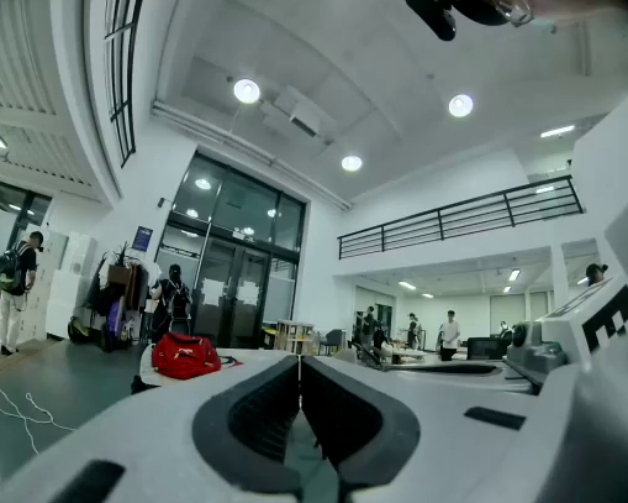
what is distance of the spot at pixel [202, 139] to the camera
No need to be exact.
The spot at pixel [202, 139] sits about 370cm away.
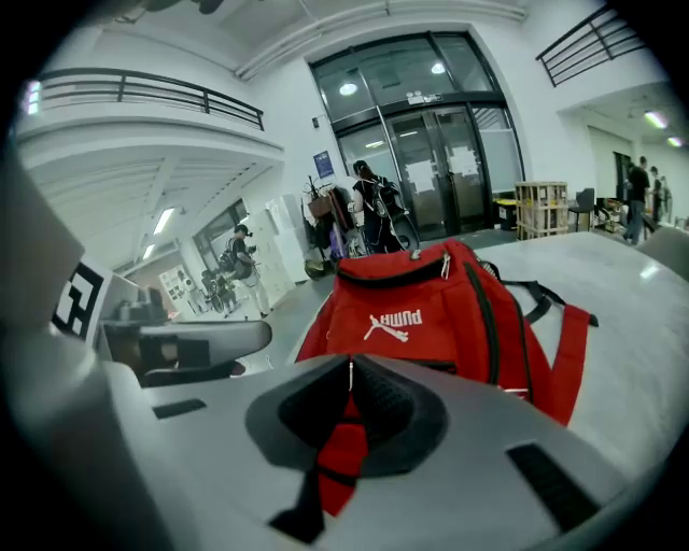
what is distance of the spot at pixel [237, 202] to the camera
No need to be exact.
The spot at pixel [237, 202] sits about 340cm away.
